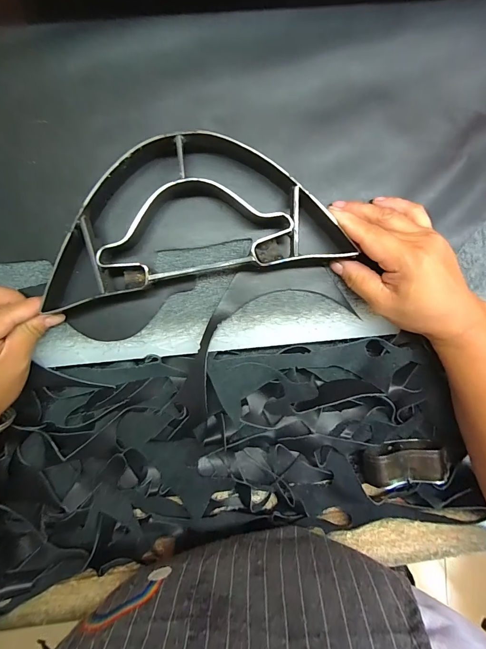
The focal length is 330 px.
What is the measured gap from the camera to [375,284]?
0.280 meters

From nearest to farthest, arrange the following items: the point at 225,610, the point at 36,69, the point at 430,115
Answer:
1. the point at 225,610
2. the point at 36,69
3. the point at 430,115

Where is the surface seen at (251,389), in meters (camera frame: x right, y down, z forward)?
(0.008, 0.065, 0.328)

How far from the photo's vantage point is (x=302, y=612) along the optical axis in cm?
19.7

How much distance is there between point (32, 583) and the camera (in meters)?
0.296

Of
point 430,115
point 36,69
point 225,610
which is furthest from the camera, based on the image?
point 430,115

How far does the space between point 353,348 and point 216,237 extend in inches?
6.86

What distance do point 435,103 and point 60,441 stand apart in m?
0.472

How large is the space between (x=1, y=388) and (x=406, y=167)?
0.397m

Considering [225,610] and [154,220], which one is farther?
[154,220]

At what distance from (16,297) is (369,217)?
0.306m

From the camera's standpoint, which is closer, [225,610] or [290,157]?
[225,610]

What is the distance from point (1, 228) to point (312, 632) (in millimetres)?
384

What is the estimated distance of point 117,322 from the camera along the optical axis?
0.302 meters

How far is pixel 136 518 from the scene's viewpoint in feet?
1.090

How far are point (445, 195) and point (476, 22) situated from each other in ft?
0.496

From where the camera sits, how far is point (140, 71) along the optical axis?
275 millimetres

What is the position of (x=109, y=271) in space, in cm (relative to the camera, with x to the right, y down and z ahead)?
(-11.9, -4.8, 29.2)

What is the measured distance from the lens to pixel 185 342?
0.307m

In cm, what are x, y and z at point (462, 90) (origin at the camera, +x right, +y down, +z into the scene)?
(20.0, -21.4, 29.8)

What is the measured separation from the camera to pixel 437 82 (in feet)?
0.968

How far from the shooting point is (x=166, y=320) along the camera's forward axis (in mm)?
304

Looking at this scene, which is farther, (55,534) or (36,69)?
(55,534)
